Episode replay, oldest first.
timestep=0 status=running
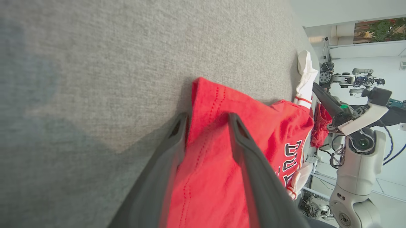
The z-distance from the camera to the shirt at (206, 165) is 0.111 m.
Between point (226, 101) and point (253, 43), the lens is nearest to point (226, 101).
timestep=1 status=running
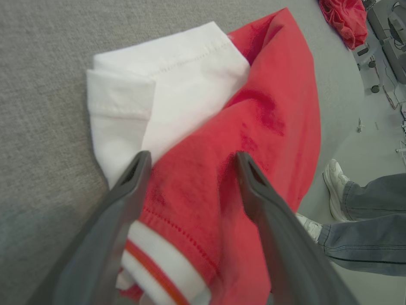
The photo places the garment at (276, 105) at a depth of 0.130 m.
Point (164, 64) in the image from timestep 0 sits 0.080 m from the camera.
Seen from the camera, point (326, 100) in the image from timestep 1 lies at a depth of 0.307 m.
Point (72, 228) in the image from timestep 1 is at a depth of 0.089 m.
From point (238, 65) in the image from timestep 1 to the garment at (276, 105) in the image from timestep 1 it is 0.041 m.
